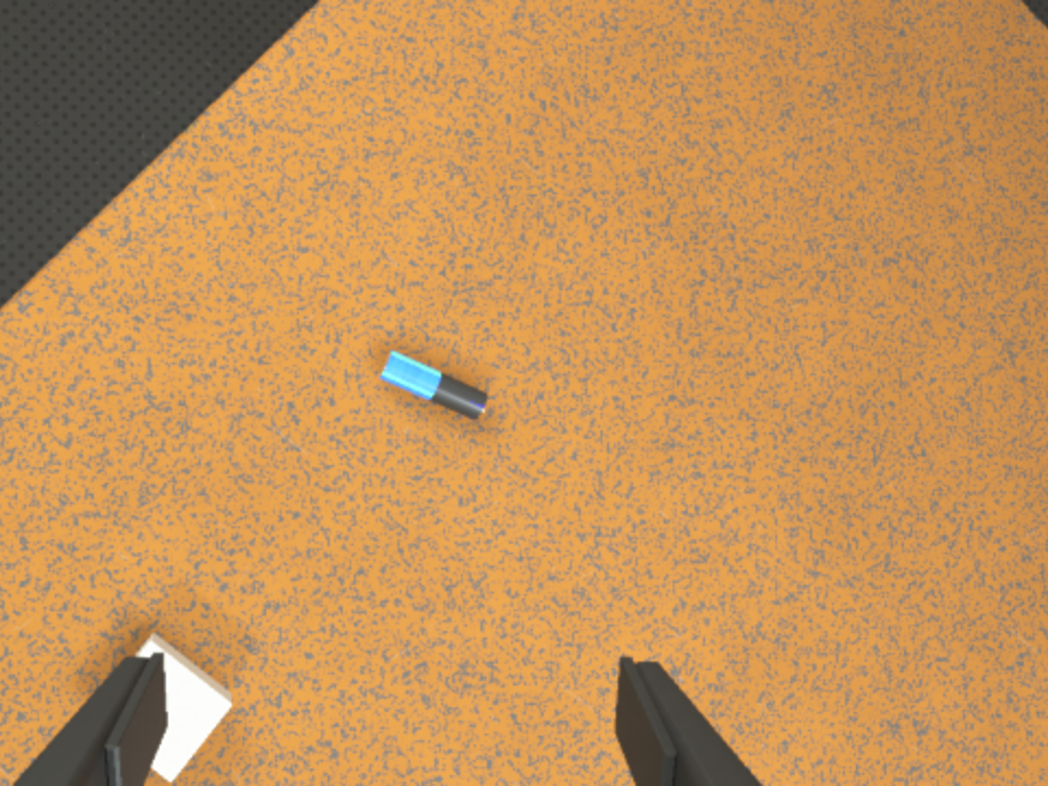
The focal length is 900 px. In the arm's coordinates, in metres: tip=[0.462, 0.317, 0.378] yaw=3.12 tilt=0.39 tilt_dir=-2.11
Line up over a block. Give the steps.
Block: at (186, 708)
Spot straight below the gripper: (267, 551)
Gap right in the image ~ -0.033 m
Gap up in the image ~ -0.062 m
Image right, in the arm's axes = (cos(yaw), sin(yaw)) = (cos(3.12), sin(3.12)) = (-1.000, 0.022)
Image up, in the arm's axes = (-sin(yaw), cos(yaw)) = (-0.022, -1.000)
Move = gap right * image right + gap up * image up = -0.033 * (-1.000, 0.022) + (-0.062) * (-0.022, -1.000) = (0.034, 0.061) m
New position = tip + move = (0.462, 0.317) + (0.034, 0.061) = (0.496, 0.378) m
Length of the move = sqrt(0.034**2 + 0.061**2) = 0.070 m
Already lined up (within 0.02 m)? 0.070 >= 0.02, so no
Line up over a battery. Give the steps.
Battery: at (433, 385)
Spot straight below the gripper: (267, 551)
Gap right in the image ~ 0.073 m
Gap up in the image ~ 0.076 m
Image right, in the arm's axes = (cos(yaw), sin(yaw)) = (cos(3.12), sin(3.12)) = (-1.000, 0.022)
Image up, in the arm's axes = (-sin(yaw), cos(yaw)) = (-0.022, -1.000)
Move = gap right * image right + gap up * image up = 0.073 * (-1.000, 0.022) + 0.076 * (-0.022, -1.000) = (-0.075, -0.074) m
New position = tip + move = (0.462, 0.317) + (-0.075, -0.074) = (0.387, 0.243) m
Length of the move = sqrt((-0.075)**2 + (-0.074)**2) = 0.105 m
Already lined up (within 0.02 m)? 0.105 >= 0.02, so no
